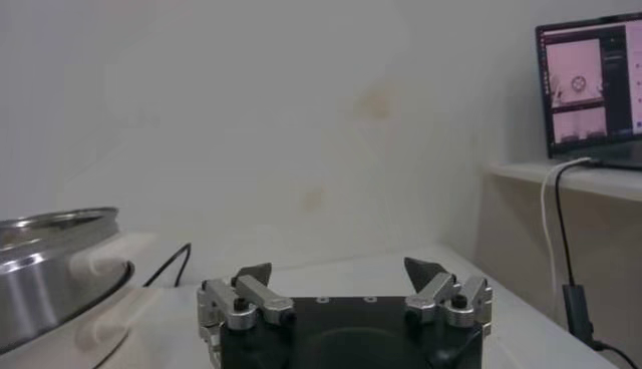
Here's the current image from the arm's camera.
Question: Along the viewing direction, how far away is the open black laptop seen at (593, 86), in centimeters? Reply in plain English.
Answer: About 62.2 centimeters from the camera.

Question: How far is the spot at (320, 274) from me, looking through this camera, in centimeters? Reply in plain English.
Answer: 66.3 centimeters from the camera.

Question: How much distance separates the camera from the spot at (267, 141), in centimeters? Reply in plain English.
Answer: Depth: 68.1 centimeters.

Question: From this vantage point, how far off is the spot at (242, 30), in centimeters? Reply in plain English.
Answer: Looks like 64.8 centimeters.

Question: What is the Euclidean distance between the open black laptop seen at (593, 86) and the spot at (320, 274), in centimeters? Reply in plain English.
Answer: Roughly 63.6 centimeters in a straight line.

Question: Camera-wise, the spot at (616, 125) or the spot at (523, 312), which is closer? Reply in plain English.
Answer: The spot at (523, 312), I think.

